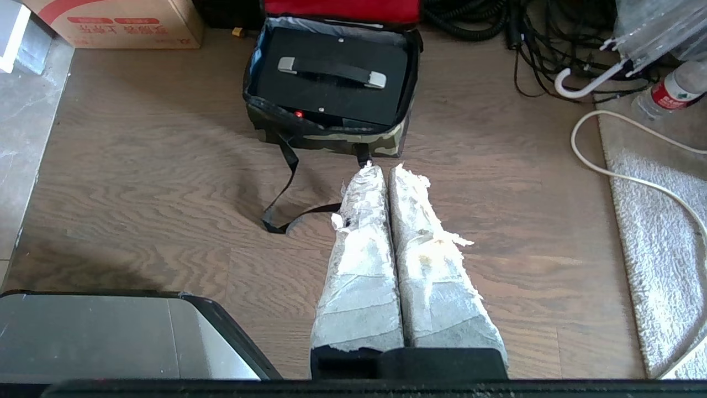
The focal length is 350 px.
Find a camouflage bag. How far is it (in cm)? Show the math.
Location: (331, 136)
Edge pixels: (244, 75), (418, 79)
Apparent size = √((418 - 244)² + (79 - 75)²) = 174 px
Real size ≈ 30.7 cm
Distance from the camera = focal length · real size / apparent size = 350 · 30.7 / 174 = 61.8 cm
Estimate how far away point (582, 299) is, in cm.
66.4
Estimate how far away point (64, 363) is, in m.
0.416
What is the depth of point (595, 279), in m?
0.673
